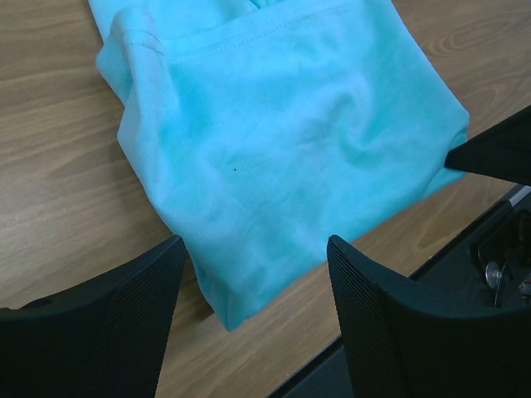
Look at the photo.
Which way must you shift to be aligned with the cloth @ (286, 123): left or right?
right
Approach-axis distance from fingertips to the cloth, please.
0.092 m
